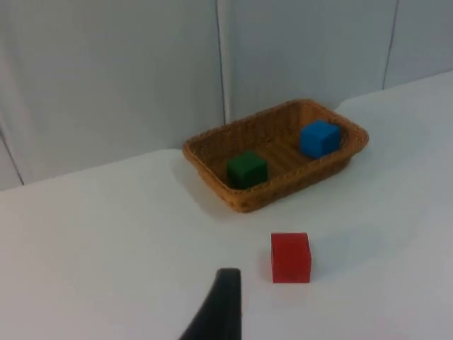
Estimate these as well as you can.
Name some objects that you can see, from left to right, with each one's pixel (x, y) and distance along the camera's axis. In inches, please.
- green cube: [246, 170]; 27.1 in
- brown wicker basket: [273, 133]; 33.4 in
- red cube: [291, 257]; 22.0 in
- blue cube: [319, 139]; 29.7 in

